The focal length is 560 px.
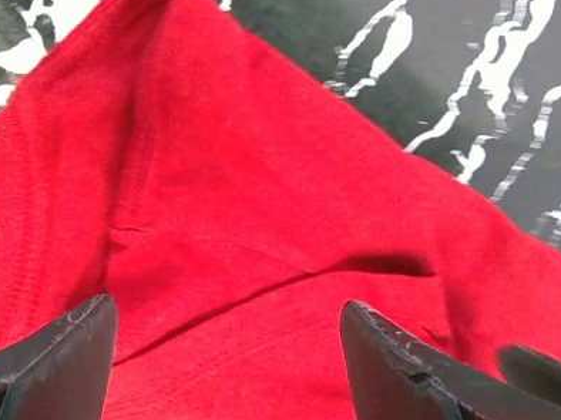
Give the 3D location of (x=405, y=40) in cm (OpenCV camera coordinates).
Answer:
(5.1, -6.9, 23.7)

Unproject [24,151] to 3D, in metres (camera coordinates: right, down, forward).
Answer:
(-0.085, -0.020, 0.180)

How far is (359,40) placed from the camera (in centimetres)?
22.9

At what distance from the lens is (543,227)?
0.29 metres

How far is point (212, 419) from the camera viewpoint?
0.743 ft

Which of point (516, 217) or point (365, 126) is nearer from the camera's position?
point (365, 126)

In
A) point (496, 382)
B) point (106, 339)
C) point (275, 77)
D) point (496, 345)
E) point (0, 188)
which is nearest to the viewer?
point (496, 382)

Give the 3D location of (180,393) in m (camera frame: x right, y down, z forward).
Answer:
(-0.041, 0.074, 0.218)

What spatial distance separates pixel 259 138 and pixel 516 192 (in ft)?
0.48

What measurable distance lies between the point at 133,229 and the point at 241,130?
0.177 feet

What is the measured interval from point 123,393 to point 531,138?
0.723ft

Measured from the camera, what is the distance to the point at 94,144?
192mm

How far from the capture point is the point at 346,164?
0.22m

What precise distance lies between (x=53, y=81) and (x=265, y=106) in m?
0.07

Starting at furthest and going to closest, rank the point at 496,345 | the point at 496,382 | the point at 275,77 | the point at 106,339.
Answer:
1. the point at 496,345
2. the point at 275,77
3. the point at 106,339
4. the point at 496,382

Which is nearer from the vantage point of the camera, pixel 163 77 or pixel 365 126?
pixel 163 77

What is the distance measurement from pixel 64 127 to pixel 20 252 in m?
0.05

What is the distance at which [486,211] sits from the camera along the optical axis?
0.849 ft

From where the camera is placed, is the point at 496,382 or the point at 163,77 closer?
the point at 496,382

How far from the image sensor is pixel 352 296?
239mm

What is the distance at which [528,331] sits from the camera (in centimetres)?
29.0

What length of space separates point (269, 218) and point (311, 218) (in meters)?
0.02

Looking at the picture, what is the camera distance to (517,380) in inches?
9.01
